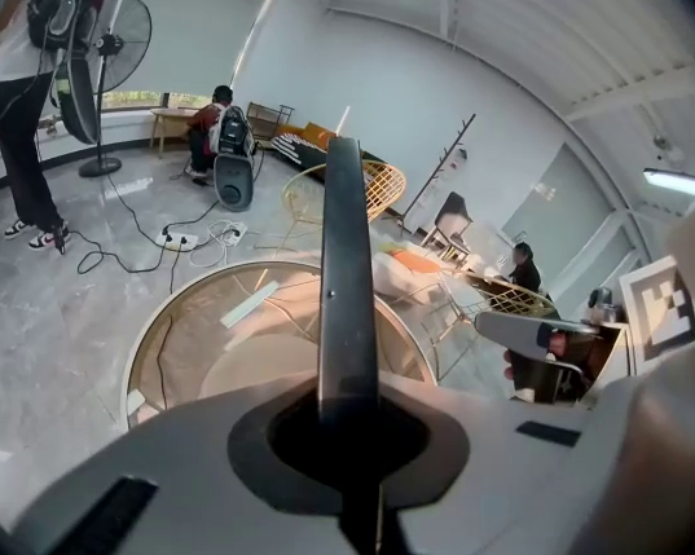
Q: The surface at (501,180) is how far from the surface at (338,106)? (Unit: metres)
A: 2.84
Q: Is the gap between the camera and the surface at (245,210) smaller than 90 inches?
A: yes
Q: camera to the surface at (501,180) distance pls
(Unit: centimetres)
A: 231
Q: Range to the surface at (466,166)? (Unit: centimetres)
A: 241
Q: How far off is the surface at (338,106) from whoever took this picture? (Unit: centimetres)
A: 266
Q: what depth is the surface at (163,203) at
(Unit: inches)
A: 41
